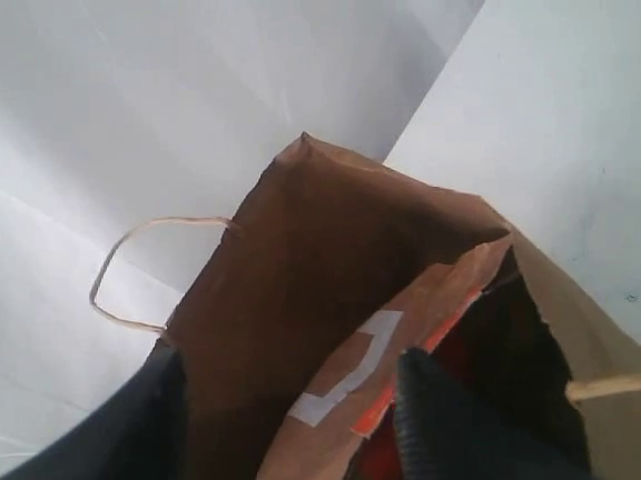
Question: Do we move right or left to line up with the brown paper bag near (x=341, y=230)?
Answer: Right

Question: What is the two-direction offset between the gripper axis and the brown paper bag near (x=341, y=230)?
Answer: Right: 3.3 cm; down: 3.7 cm

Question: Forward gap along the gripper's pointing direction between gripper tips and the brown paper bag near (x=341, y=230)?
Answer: Around 20.9 cm

